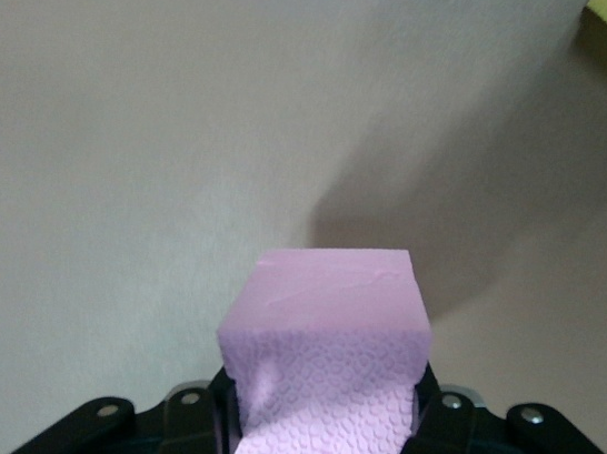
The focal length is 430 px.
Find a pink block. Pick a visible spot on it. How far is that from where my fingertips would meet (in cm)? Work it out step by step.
Where the fingertips would meet: pixel (331, 375), depth ≈ 16.4 cm
Pink block: pixel (326, 332), depth ≈ 11.6 cm
Ahead = object depth − fingertip depth = 11.6 − 16.4 = -4.8 cm
Right of the fingertips ≈ 0.2 cm
Down from the fingertips ≈ -3.0 cm
Straight-line distance = √(ahead² + right² + down²) = √((-4.8)² + 0.2² + (-3.0)²) = 5.7 cm
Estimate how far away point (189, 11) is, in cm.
19.6
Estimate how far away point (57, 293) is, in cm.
22.1
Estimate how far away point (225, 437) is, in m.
0.122
